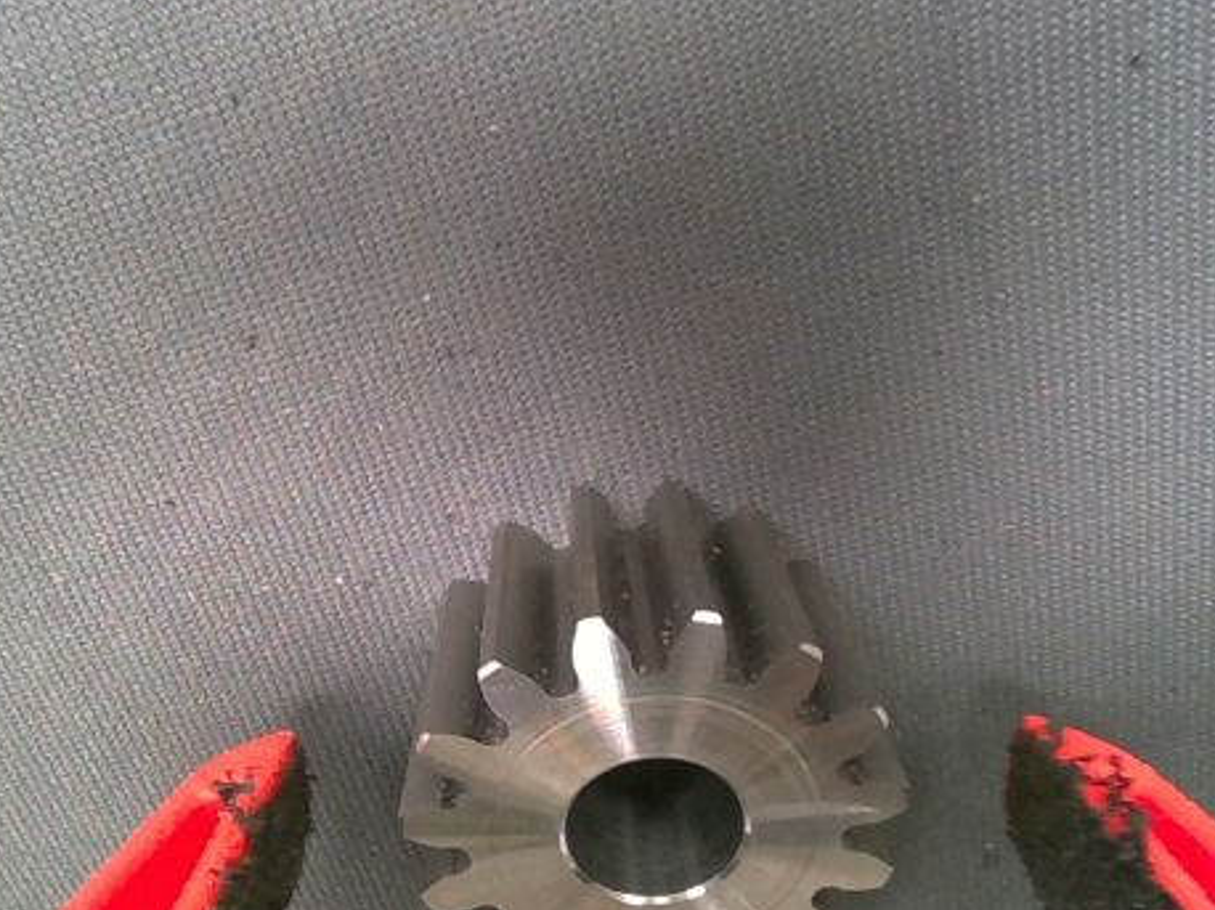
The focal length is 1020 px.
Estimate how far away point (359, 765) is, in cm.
10.8
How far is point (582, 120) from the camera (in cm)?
8.3
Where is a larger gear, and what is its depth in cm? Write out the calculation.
Location: (614, 829)
Opposite edges: (422, 695), (903, 806)
Size in pixels = √((903 - 422)² + (806 - 695)²) = 494 px
True size ≈ 4.1 cm
Depth = focal length · true size / size in pixels = 1020 · 4.1 / 494 = 8.5 cm
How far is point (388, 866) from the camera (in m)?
0.114
